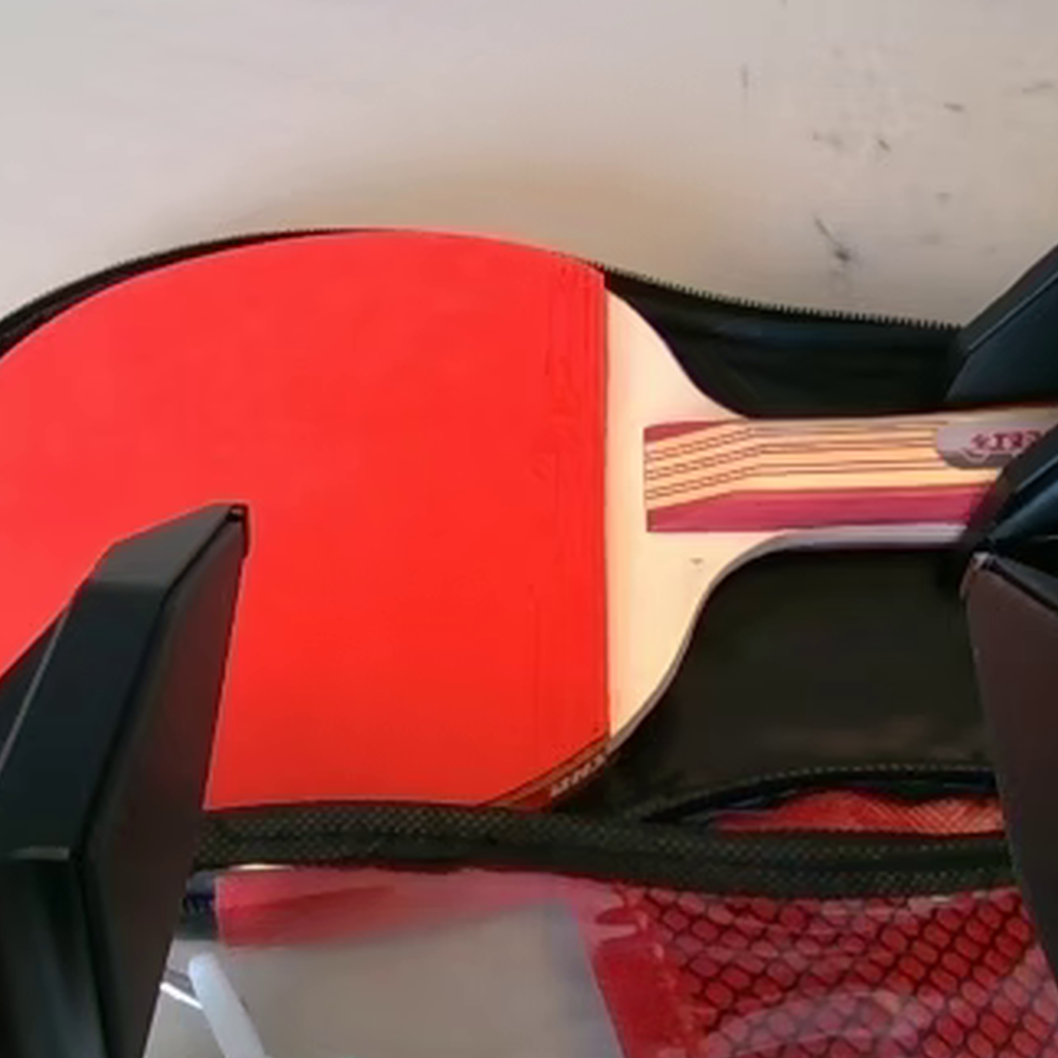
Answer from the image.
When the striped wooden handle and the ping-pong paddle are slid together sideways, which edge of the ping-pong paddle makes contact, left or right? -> right
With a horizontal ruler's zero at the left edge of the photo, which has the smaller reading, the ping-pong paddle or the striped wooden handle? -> the ping-pong paddle
